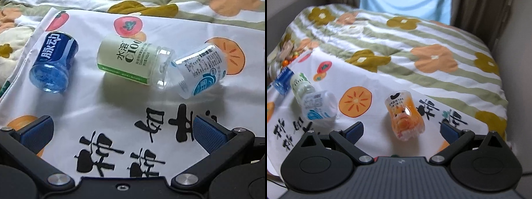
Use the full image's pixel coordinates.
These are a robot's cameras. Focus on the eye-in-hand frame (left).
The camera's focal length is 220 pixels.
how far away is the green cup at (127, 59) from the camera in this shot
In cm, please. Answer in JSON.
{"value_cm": 31}

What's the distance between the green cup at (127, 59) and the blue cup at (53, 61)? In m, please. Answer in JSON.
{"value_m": 0.11}

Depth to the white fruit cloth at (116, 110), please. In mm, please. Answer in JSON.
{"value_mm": 317}

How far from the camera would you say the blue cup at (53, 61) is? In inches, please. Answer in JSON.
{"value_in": 12}

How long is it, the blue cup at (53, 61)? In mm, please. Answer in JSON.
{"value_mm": 100}

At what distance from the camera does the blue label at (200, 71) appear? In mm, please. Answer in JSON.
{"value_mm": 277}

